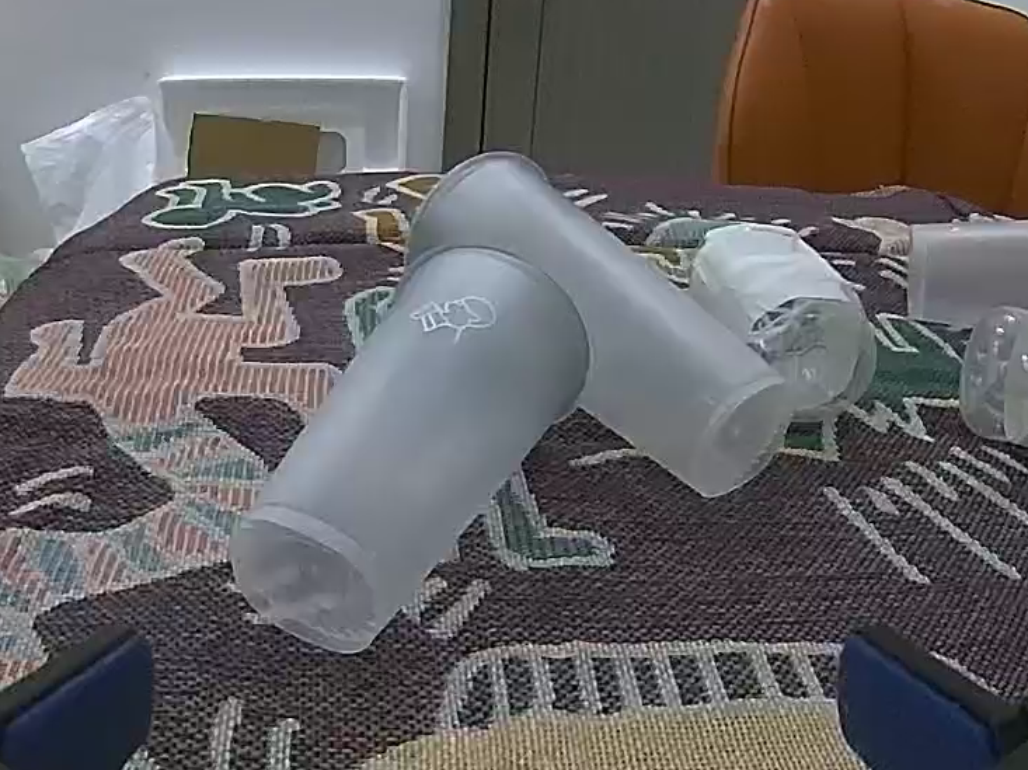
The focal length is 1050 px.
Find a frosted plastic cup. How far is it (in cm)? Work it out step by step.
Location: (476, 356)
Opposite edges: (329, 396), (487, 502)
Apparent size = sqrt((487 - 329)**2 + (502 - 396)**2) = 190 px
Real size ~ 6.3 cm
Depth = focal length * real size / apparent size = 1050 * 6.3 / 190 = 34.8 cm
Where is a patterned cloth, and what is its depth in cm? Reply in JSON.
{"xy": [599, 718], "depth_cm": 29.7}
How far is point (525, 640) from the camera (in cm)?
32.3
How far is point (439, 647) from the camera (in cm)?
32.0
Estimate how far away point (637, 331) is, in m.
0.41
